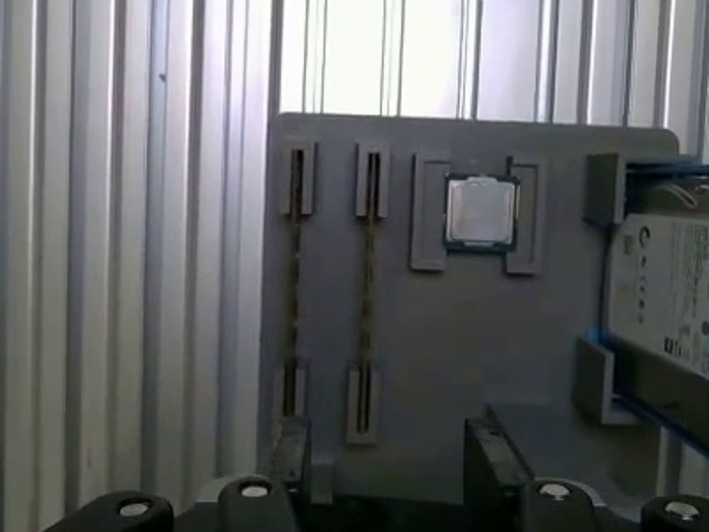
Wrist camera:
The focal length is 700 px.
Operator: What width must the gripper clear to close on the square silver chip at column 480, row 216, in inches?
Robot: 1.3 in
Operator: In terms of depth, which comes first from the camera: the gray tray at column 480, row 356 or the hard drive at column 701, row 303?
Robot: The hard drive
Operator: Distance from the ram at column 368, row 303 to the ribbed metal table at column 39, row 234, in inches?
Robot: 6.8 in
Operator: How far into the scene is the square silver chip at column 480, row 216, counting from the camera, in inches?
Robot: 13.3 in
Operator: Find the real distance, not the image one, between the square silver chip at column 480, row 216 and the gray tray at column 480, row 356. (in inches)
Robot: 2.8 in
